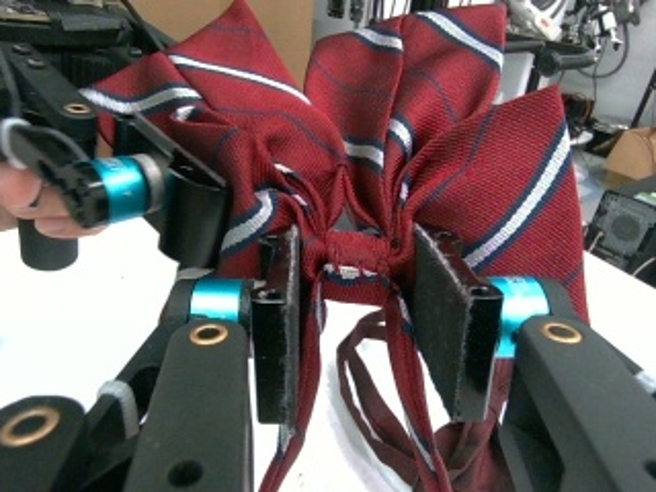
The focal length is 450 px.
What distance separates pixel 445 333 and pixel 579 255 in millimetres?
38

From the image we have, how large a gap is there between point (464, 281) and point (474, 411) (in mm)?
24

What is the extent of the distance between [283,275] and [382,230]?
3.4 cm

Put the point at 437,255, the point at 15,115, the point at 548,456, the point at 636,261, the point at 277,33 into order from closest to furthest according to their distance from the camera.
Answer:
1. the point at 548,456
2. the point at 437,255
3. the point at 15,115
4. the point at 636,261
5. the point at 277,33

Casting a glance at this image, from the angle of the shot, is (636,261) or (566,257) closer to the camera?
(566,257)

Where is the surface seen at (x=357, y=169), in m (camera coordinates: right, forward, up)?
(0.008, 0.116, 0.020)

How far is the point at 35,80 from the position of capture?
0.120 m

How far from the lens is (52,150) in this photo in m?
0.110

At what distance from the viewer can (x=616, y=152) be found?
2369mm

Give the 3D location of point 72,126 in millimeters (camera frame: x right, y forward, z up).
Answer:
(-68, 115, 32)

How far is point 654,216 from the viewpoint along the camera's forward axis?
1.322 meters

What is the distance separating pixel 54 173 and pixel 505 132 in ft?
0.352

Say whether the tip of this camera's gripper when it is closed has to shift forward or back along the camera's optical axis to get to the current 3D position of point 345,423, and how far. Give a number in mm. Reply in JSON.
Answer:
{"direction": "forward", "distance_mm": 145}

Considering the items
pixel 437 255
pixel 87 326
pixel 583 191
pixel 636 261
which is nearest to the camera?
pixel 437 255

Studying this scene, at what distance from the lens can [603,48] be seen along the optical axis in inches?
101.60

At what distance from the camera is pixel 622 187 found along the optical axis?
4.738 feet

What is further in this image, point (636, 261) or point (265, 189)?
point (636, 261)

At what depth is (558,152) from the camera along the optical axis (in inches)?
3.77

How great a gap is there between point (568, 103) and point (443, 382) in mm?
3261

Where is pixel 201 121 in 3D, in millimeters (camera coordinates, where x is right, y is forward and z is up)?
(-32, 110, 31)

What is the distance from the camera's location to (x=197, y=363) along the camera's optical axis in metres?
0.060

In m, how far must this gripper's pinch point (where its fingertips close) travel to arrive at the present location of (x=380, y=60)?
0.060

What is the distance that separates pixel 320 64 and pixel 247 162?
0.053 meters

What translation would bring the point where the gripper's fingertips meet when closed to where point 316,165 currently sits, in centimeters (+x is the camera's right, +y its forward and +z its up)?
(-0.7, 0.1, 2.7)

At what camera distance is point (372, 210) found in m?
0.111

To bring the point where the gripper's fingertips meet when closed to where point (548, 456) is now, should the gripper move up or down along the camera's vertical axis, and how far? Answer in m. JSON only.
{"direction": "down", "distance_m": 0.025}
